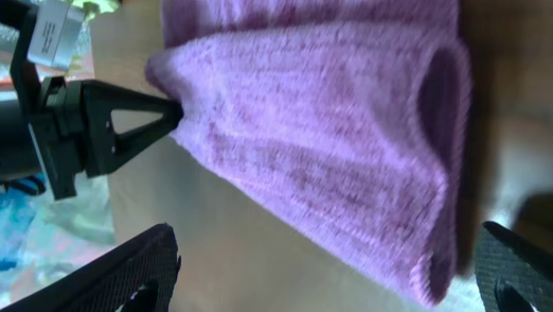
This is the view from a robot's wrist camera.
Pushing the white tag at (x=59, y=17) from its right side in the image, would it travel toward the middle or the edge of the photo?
the edge
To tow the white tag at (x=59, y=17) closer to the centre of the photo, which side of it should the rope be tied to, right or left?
right
